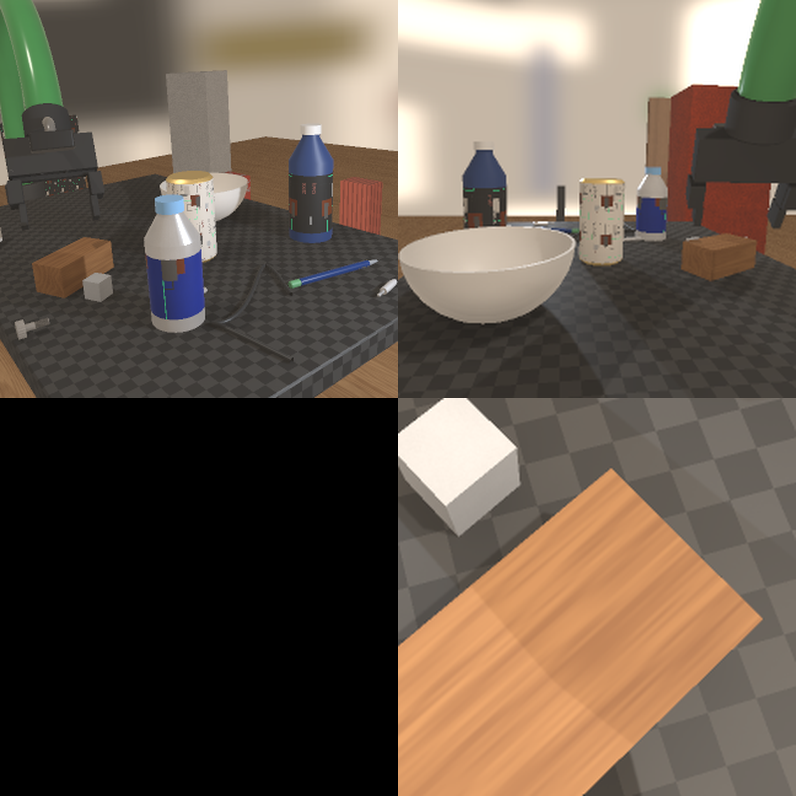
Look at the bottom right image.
### So how much further back is the point at (735, 717) than the block located at (504, 710), then? In cm, please. No need to be exact. Just the number.
4

### So how much further back is the point at (694, 518) than the point at (618, 520), then? In cm, please. No need to be exact. Just the number.
4

### the depth at the cube located at (456, 462)? In cm, please. No need to be exact. Just the number.
16

### Measure the cube located at (456, 462) to the point at (793, 551), straight line. In cm, please. No need to be exact. Just the number.
10

